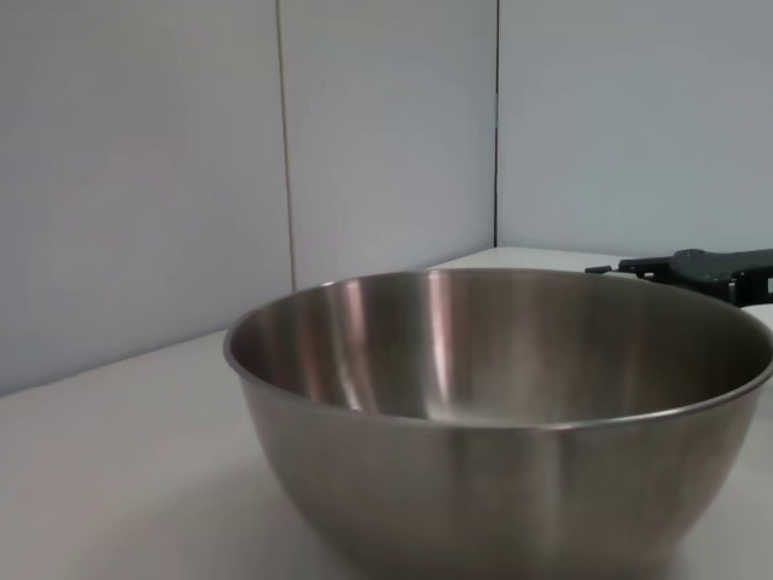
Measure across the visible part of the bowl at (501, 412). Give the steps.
Physical span ≈ 16.3 cm
Edges: (255, 424), (749, 424)
Span in the image = 749 − 255 = 494 px
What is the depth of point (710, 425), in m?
0.221
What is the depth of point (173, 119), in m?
0.574
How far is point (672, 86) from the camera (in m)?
0.827
